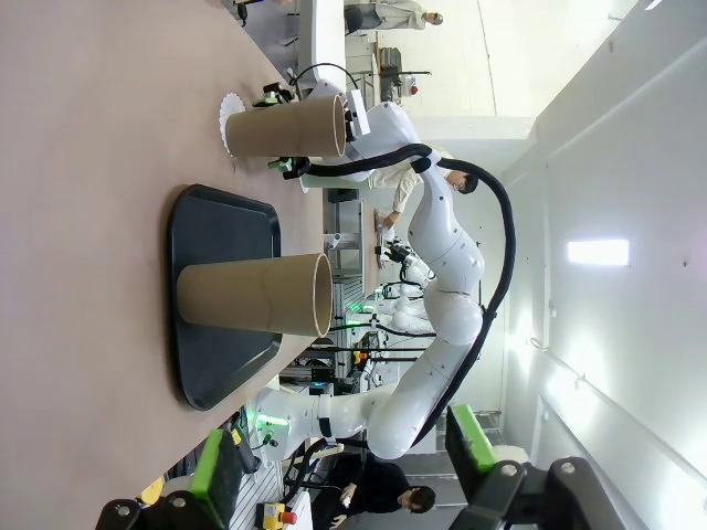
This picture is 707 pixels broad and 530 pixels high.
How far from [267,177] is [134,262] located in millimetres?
395

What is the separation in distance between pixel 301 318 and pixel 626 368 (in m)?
2.80

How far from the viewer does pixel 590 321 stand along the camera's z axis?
2821mm

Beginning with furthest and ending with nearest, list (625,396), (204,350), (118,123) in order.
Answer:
(625,396)
(204,350)
(118,123)

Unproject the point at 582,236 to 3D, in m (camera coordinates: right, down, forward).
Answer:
(1.990, -0.309, 2.970)

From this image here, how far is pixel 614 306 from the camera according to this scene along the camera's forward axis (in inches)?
97.44

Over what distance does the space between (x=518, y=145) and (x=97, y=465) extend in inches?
171.80

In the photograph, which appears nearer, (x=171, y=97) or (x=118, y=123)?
(x=118, y=123)

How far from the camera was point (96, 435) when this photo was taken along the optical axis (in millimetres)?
269

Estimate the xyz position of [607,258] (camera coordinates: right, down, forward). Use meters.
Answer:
(1.973, -0.110, 2.596)

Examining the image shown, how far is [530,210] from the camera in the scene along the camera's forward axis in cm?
400.9

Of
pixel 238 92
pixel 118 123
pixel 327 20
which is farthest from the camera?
pixel 327 20

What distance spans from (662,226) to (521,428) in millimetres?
2961

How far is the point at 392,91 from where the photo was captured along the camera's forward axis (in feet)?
13.00

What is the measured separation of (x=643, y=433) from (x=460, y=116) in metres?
3.34

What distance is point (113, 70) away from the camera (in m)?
0.28

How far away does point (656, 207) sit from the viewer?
6.482 ft

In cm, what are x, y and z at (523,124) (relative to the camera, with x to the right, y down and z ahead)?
(182.1, -153.9, 367.0)

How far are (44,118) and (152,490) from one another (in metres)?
0.54

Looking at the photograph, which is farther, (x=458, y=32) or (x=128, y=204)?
(x=458, y=32)

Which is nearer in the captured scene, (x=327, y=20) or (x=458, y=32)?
(x=327, y=20)

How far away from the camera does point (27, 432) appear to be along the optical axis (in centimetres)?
19.6

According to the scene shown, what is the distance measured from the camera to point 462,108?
3.88 metres
